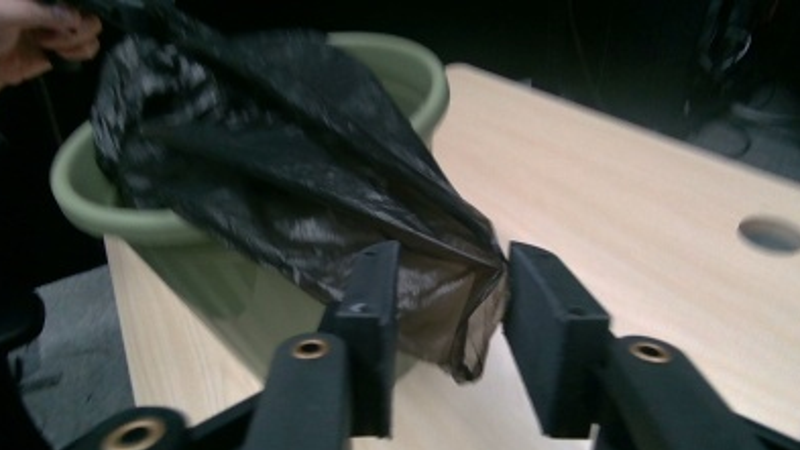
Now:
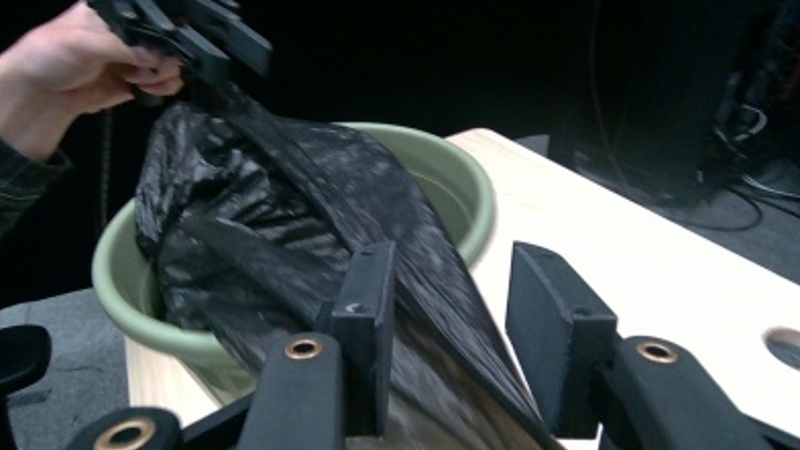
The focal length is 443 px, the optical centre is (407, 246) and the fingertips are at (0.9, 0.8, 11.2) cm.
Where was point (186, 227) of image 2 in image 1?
[143, 135]
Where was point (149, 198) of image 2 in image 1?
[105, 119]
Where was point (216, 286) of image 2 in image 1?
[179, 183]
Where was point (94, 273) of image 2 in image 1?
[53, 184]
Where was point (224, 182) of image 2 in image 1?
[176, 94]
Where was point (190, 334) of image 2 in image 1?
[146, 216]
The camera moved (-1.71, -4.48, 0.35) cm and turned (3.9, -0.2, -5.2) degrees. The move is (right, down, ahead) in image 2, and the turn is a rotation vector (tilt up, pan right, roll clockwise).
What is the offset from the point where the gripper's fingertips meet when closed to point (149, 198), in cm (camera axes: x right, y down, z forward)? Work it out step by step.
In image 1: (105, 119)
Lens distortion: small
With the camera's turn undone = (105, 119) rotated by (-3.9, 0.2, 5.2) degrees = (124, 125)
Parallax in y = 125 − 198 = -73 px
Pixels from centre = 125 − 246 = -121 px
Depth = (focal length × move down − pixels from centre × move ahead) ÷ parallax = (443 × (-4.48) − (-121) × 0.35) ÷ (-73) = (-1984.64 − (-42.35)) ÷ (-73) = -1942.29 ÷ (-73) = 26.6 cm
Right of the camera = (x − centre x) × depth ÷ focal length = (149 − 407) × 26.6 ÷ 443 = -15.5 cm
Down from the camera = (y − centre y) × depth ÷ focal length = (198 − 246) × 26.6 ÷ 443 = -2.9 cm
Offset = (right, down, depth) − fingertips = (-15.5, -2.9, 26.6) − (0.9, 0.8, 11.2) = (-16.4, -3.7, 15.4) cm
Between the fingers? no
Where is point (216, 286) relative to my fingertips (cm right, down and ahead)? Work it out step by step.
In image 1: (179, 183)
Lens distortion: small
With the camera's turn undone = (179, 183) rotated by (-3.9, 0.2, 5.2) degrees = (188, 194)
Parallax in y = 194 − 286 = -92 px
Pixels from centre = 194 − 246 = -52 px
Depth = (focal length × move down − pixels from centre × move ahead) ÷ parallax = (443 × (-4.48) − (-52) × 0.35) ÷ (-92) = (-1984.64 − (-18.2)) ÷ (-92) = -1966.44 ÷ (-92) = 21.4 cm
Right of the camera = (x − centre x) × depth ÷ focal length = (216 − 407) × 21.4 ÷ 443 = -9.2 cm
Down from the camera = (y − centre y) × depth ÷ focal length = (286 − 246) × 21.4 ÷ 443 = 1.9 cm
Offset = (right, down, depth) − fingertips = (-9.2, 1.9, 21.4) − (0.9, 0.8, 11.2) = (-10.1, 1.1, 10.2) cm
Between the fingers? no
